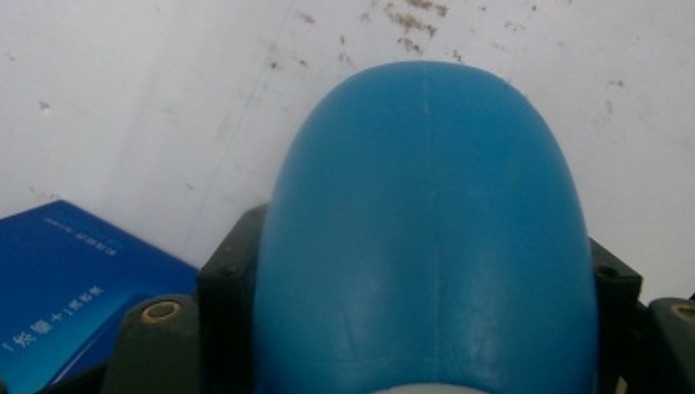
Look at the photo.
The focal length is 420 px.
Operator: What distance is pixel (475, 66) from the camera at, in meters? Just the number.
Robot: 0.233
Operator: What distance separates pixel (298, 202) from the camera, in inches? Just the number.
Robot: 3.0
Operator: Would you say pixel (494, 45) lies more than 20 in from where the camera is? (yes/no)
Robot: no
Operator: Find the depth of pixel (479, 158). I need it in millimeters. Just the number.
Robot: 75
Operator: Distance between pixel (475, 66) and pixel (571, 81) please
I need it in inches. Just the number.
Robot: 2.1
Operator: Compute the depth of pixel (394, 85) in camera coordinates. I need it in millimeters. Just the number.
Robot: 87
